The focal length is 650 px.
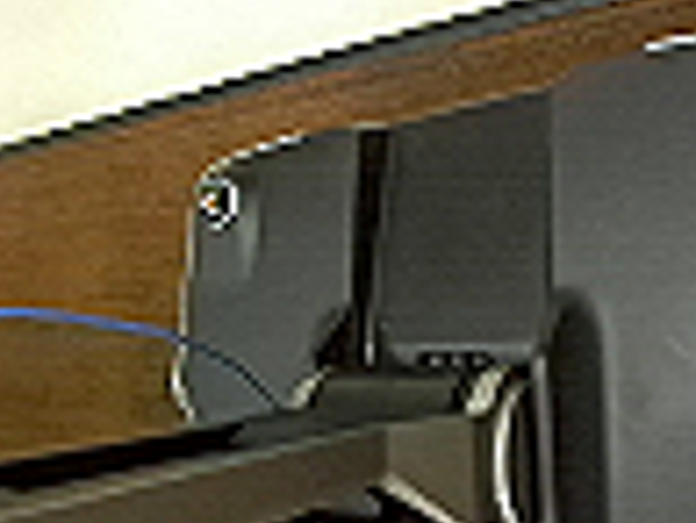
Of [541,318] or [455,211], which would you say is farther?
[455,211]

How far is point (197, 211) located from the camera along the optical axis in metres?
0.739

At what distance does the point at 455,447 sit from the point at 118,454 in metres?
0.183

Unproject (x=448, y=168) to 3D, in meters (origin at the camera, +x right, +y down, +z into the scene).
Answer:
(0.095, -0.088, 0.605)

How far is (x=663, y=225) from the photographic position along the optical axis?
43.2 centimetres

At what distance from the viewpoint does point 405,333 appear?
22.82 inches

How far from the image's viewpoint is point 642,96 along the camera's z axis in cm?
45.8

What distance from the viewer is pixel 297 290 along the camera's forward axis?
63.4 centimetres

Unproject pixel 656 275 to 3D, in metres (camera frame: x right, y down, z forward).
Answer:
(0.214, 0.010, 0.428)

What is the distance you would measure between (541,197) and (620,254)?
0.106m

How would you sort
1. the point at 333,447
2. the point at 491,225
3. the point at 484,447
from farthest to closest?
the point at 491,225
the point at 484,447
the point at 333,447

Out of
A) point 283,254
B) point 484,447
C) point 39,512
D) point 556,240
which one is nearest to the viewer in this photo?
point 39,512

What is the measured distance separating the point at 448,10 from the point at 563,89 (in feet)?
1.238

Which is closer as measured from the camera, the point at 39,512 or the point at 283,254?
the point at 39,512

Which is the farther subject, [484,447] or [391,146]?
[391,146]

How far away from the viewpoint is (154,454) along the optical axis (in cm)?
30.6

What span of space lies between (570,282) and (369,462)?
220mm

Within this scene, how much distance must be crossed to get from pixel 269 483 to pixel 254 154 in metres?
0.484

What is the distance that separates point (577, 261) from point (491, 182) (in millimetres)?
136

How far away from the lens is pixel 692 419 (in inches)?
15.65

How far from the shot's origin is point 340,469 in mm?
311

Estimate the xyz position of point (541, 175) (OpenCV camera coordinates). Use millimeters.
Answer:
(165, -74, 539)

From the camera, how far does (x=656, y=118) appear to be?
44.9 cm
